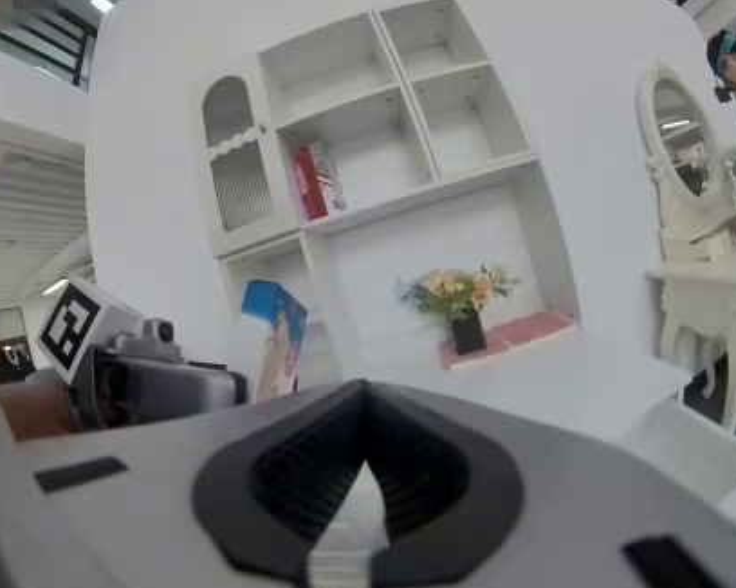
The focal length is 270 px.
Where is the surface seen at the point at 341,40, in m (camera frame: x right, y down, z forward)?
(-0.099, -0.864, 0.703)

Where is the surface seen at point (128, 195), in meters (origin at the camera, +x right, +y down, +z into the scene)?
(-1.230, -0.457, 1.084)

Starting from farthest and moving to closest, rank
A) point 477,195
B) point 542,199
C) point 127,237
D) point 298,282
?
point 127,237, point 298,282, point 477,195, point 542,199

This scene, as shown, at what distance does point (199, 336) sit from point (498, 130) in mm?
1418

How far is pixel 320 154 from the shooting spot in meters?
0.768

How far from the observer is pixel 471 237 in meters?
0.904

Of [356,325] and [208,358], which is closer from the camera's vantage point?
[356,325]

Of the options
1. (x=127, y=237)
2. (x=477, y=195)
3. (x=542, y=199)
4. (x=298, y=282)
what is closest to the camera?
(x=542, y=199)

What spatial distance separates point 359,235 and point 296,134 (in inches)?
15.94

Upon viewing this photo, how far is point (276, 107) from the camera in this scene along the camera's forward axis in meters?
0.739

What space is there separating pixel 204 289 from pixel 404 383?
2.907 ft

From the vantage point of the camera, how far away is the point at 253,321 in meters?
0.156

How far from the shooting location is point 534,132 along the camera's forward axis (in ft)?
2.657

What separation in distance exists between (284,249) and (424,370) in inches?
23.22

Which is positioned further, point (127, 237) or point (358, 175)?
point (127, 237)

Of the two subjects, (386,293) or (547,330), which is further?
(386,293)

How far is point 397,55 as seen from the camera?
612 millimetres

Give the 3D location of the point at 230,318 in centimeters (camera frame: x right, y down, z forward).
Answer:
(-56.5, 11.0, 107.2)

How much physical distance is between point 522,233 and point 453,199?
27.9 cm

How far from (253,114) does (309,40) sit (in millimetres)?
336

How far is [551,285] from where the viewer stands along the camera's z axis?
2.624 ft

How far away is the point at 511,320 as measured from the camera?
3.020 feet

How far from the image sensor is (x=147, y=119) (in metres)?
1.011
